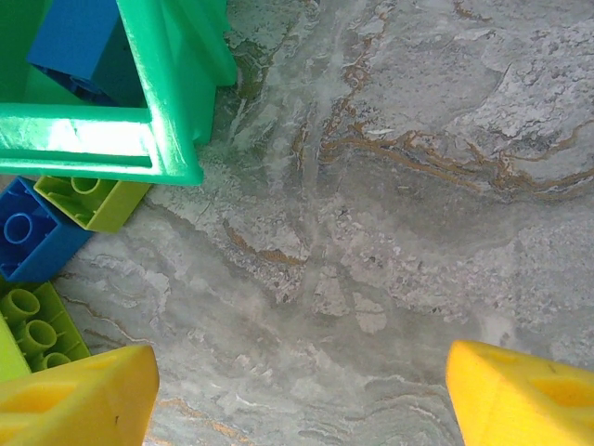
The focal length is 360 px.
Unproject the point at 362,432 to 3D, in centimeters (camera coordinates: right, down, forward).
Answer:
(2.4, 7.9, 13.7)

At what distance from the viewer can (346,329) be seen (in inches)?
5.66

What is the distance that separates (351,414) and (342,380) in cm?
1.3

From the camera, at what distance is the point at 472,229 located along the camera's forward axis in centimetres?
14.2

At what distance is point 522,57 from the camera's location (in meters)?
0.15

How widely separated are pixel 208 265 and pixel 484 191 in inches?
4.63

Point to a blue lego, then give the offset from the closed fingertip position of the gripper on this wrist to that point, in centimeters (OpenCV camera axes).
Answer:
[78,42], offset (-8.8, -10.7, 4.8)

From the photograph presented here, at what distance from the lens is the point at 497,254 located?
5.49 inches

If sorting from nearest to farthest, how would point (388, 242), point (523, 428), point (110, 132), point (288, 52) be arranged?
point (523, 428) → point (110, 132) → point (388, 242) → point (288, 52)

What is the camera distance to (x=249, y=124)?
0.16 meters

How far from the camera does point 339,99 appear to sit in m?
0.16

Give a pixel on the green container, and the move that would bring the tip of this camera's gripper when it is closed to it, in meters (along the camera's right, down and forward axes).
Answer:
(166, 112), offset (-0.042, -0.070, 0.020)

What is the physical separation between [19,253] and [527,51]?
229 mm

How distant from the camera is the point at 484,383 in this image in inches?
2.99

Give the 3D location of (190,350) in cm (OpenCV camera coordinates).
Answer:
(-4.5, 5.4, 15.2)

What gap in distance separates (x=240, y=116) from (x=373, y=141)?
61 millimetres

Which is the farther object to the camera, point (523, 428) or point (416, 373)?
point (416, 373)

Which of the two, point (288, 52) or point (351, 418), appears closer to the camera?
point (351, 418)

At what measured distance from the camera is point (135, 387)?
83 millimetres
